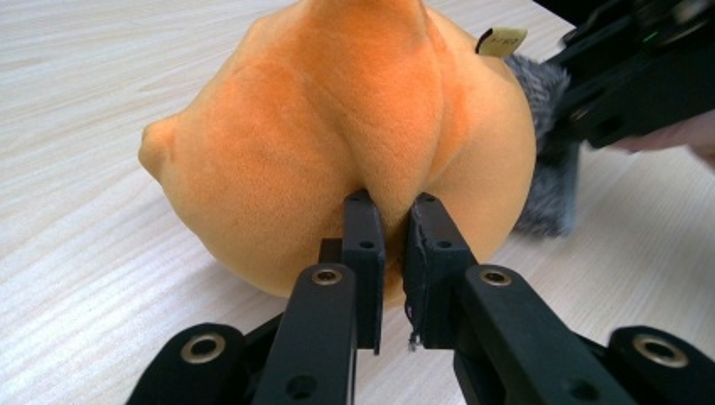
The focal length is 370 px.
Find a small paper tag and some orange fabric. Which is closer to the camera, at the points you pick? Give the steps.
Small paper tag: pixel (503, 37), depth ≈ 12.9 cm
Orange fabric: pixel (338, 127), depth ≈ 10.2 cm
Depths: 10.2 < 12.9
Closer to the camera: orange fabric
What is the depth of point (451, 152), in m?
0.117
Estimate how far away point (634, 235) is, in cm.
23.7
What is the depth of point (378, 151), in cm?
10.1
